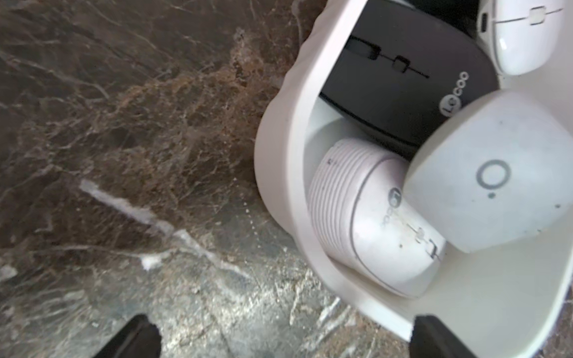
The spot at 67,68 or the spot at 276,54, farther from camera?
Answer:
the spot at 276,54
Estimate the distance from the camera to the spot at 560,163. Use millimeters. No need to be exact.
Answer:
124 mm
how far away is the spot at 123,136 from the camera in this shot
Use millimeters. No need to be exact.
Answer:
137 mm
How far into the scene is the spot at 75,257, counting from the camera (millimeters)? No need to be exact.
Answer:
134 mm
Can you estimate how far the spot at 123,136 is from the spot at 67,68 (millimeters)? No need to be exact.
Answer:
32 mm
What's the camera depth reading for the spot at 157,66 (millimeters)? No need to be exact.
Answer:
140 mm
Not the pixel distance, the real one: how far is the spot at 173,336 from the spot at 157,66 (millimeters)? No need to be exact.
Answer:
109 mm
